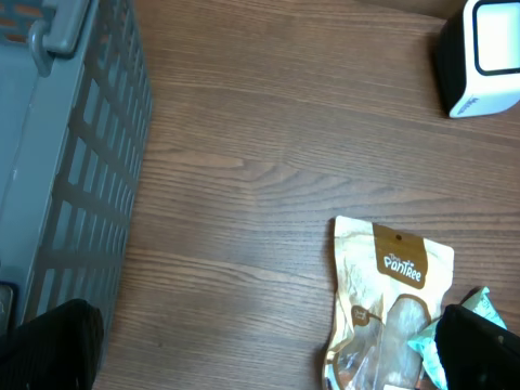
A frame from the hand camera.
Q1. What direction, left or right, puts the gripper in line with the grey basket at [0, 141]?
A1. left

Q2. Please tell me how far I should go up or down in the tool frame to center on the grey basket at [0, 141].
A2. down 42 mm

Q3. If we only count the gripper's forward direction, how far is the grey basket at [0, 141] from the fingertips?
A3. ~299 mm

